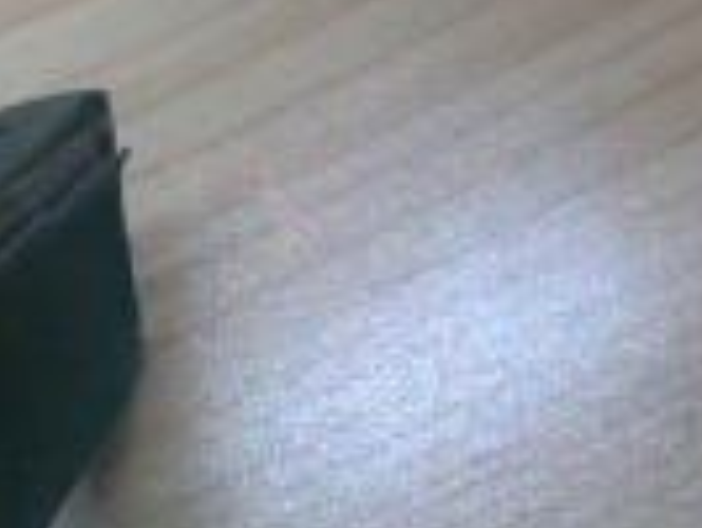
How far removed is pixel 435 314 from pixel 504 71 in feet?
0.093

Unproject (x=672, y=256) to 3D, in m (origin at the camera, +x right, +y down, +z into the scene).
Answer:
(0.033, -0.001, 0.113)

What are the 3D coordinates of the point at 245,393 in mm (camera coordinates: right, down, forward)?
(-10, 12, 114)

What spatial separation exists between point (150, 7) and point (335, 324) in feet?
0.141

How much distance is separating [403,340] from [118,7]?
0.165 feet

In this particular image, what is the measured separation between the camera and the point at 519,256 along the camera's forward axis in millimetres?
115

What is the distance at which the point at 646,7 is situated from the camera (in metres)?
0.123

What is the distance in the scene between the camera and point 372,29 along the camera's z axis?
12.6 centimetres

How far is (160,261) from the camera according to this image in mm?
120

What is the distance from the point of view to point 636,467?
4.19 inches

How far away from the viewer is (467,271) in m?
0.115

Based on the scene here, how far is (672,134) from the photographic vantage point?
118 mm

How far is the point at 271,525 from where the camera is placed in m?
0.109

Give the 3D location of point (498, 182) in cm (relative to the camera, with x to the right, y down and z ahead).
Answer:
(1.6, -0.9, 11.8)

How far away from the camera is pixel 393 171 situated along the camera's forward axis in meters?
0.120
